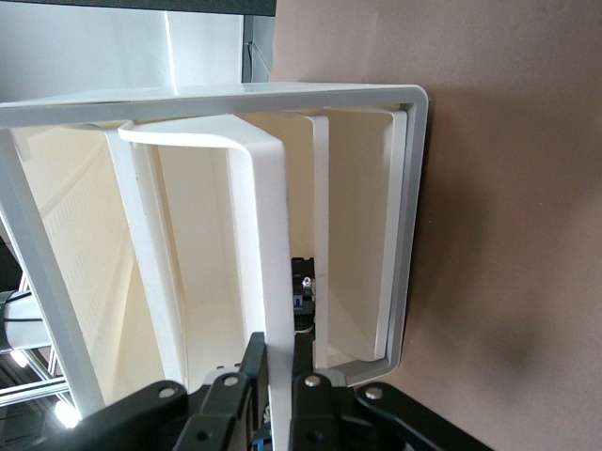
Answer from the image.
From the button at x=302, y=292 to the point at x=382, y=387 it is 19.8 centimetres.
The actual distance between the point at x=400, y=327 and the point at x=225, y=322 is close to 21.6 centimetres.
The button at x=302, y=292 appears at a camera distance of 30.8 centimetres.
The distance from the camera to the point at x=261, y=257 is 14.0 centimetres.
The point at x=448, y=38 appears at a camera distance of 25.8 centimetres.
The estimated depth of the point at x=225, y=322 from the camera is 45.4 centimetres.
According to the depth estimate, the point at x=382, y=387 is 11.2 centimetres from the camera.
